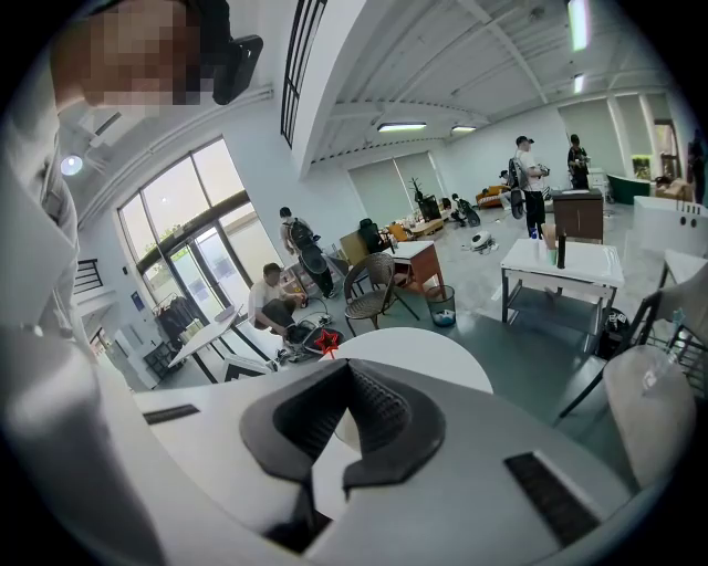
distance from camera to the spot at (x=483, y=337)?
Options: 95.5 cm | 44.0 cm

95.5 cm

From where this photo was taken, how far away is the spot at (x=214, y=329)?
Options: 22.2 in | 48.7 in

48.7 in

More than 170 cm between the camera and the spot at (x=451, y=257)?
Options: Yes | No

Yes

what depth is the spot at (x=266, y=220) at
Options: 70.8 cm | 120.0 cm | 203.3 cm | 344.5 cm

344.5 cm

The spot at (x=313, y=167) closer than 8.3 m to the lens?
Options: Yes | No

Yes

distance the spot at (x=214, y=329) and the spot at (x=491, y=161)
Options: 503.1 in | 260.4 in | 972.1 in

260.4 in

